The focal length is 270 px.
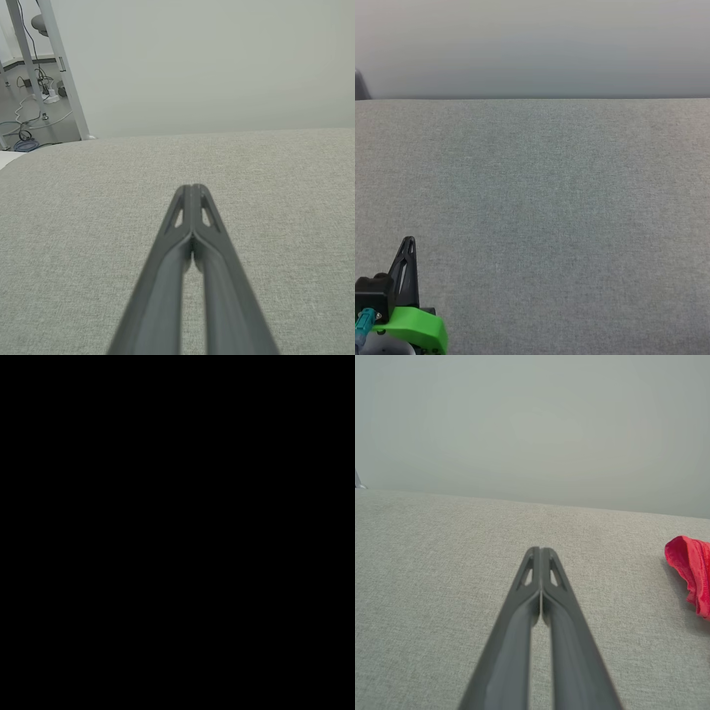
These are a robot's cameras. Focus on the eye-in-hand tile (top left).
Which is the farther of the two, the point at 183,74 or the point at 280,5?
the point at 183,74

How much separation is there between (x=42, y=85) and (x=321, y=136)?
6.696 feet

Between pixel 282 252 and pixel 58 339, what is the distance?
0.199m

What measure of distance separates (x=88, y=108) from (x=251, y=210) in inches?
22.72

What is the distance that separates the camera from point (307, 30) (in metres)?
0.548

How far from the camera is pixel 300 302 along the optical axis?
20.3 cm

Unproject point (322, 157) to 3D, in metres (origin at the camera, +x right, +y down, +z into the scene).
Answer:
(0.198, -0.027, 0.353)

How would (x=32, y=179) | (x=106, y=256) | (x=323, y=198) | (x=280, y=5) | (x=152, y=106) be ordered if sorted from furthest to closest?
(x=152, y=106) → (x=280, y=5) → (x=32, y=179) → (x=323, y=198) → (x=106, y=256)

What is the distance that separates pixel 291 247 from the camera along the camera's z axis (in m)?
0.242

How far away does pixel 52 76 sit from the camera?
2060mm

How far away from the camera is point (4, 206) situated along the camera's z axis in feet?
1.119

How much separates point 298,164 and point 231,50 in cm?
36.6

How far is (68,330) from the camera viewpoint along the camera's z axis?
0.206 meters

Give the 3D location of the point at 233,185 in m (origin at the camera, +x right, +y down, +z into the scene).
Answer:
(0.069, 0.010, 0.319)

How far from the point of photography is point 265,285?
0.709 feet

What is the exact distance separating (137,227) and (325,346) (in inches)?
7.49

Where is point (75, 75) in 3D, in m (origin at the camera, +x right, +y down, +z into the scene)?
(-0.253, -0.256, 0.654)

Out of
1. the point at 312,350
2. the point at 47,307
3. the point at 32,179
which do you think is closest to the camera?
the point at 312,350

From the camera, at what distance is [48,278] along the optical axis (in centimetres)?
24.4

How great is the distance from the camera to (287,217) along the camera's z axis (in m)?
0.268

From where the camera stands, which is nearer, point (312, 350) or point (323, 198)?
point (312, 350)

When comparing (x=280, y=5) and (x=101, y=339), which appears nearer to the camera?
(x=101, y=339)

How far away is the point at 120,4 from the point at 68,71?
207 millimetres
